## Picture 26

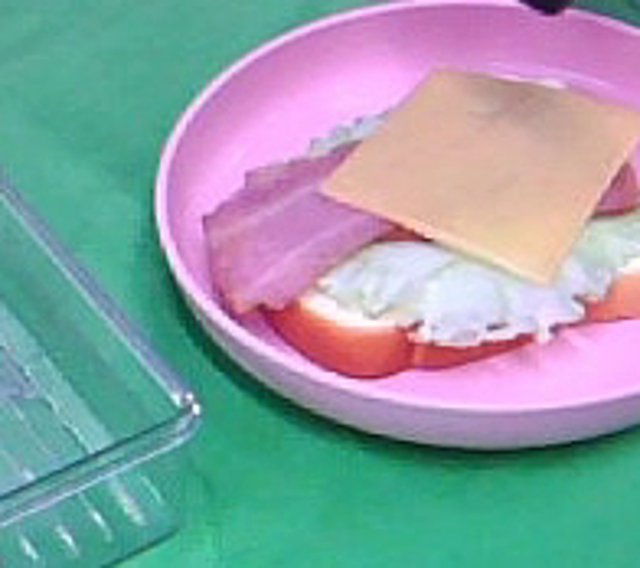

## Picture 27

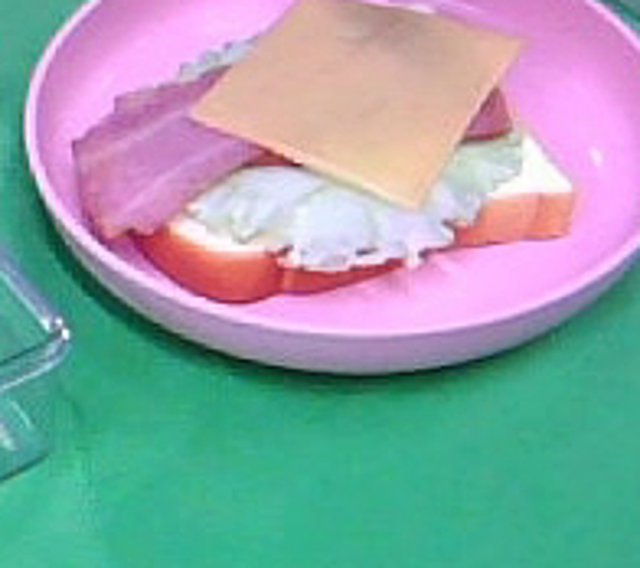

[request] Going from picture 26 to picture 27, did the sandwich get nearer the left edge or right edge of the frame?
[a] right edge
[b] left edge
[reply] [b] left edge
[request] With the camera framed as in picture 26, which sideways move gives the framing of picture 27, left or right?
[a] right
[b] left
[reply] [a] right
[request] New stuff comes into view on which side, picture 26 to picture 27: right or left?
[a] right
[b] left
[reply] [a] right
